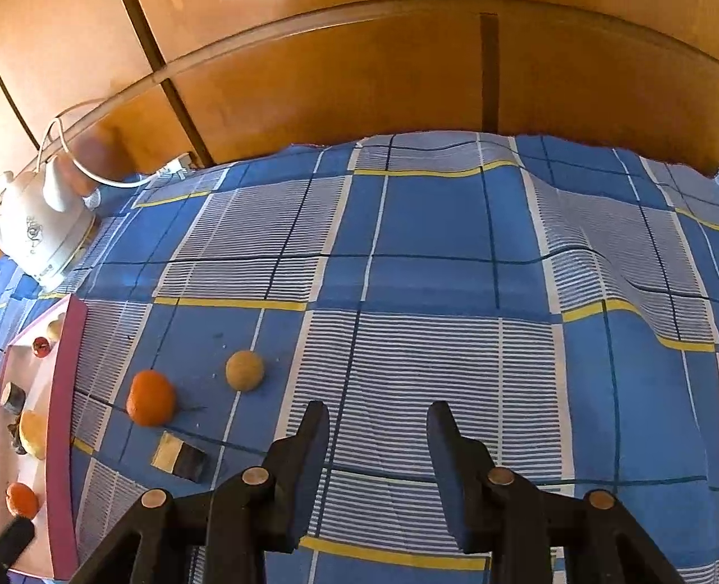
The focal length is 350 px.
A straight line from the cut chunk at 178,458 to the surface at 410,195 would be 27.3 centimeters long.
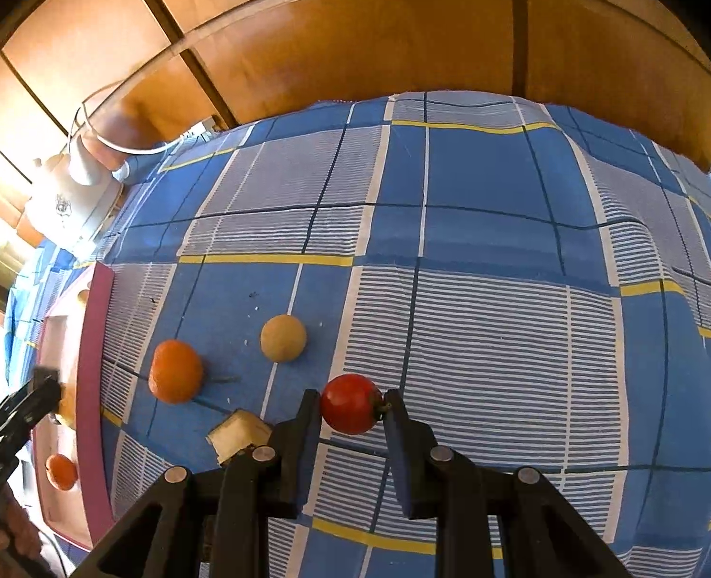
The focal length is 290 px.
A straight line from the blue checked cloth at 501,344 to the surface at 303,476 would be 11.8 centimeters long.
